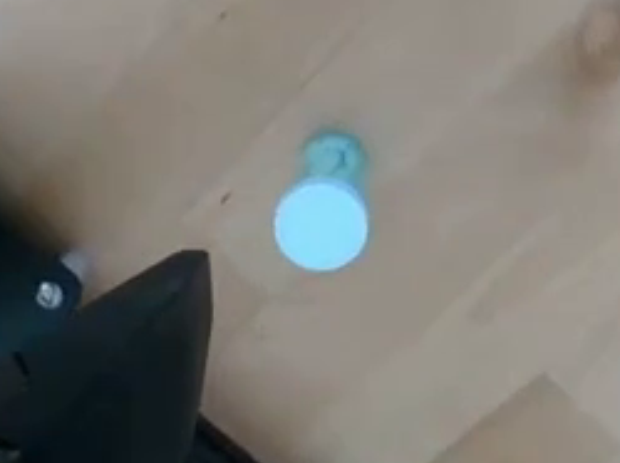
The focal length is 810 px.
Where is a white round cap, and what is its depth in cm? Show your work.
Pixel: (321, 216)
Edges: (274, 225), (368, 225)
Size in the image = 368 - 274 = 94 px
True size ≈ 2.7 cm
Distance = focal length · true size / size in the image = 810 · 2.7 / 94 = 23.3 cm
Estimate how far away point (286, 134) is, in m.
0.285
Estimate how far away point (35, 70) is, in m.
0.282
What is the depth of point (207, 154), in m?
0.289
